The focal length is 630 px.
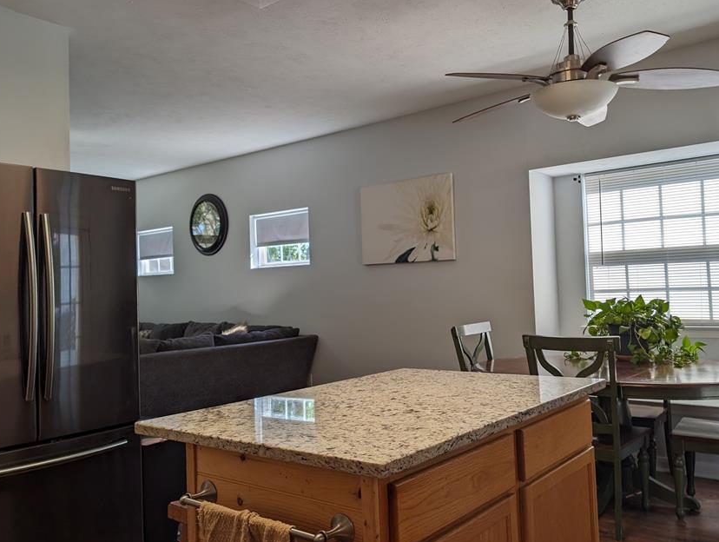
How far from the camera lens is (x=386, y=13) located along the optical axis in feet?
10.4

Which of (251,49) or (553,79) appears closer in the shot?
(553,79)

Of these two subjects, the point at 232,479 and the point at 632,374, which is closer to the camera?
the point at 232,479

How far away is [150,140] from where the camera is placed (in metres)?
5.55

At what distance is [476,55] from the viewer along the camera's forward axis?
381 cm

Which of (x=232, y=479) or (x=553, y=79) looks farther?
(x=553, y=79)

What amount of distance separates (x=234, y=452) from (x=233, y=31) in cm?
259

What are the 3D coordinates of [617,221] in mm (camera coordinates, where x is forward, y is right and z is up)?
(4488, 1837, 356)

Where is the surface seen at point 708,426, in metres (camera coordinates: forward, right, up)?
(3.22, 1.76, -0.78)

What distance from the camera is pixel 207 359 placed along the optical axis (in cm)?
417

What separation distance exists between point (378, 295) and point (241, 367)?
1.36m

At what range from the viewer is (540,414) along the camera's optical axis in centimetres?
164

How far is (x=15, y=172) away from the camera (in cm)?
238

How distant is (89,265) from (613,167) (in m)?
3.46

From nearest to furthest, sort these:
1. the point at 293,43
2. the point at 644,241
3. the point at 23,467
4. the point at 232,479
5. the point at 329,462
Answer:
the point at 329,462, the point at 232,479, the point at 23,467, the point at 293,43, the point at 644,241

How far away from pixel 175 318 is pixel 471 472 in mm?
6115

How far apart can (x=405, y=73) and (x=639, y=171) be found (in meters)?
1.77

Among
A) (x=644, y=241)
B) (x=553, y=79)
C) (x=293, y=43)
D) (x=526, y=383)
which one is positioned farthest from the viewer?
(x=644, y=241)

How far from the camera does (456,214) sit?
4804mm

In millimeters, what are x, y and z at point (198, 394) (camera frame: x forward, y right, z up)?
(4065, -1049, -805)

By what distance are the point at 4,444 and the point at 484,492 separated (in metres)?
1.82

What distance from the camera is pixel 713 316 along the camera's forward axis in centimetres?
407

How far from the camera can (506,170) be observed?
179 inches
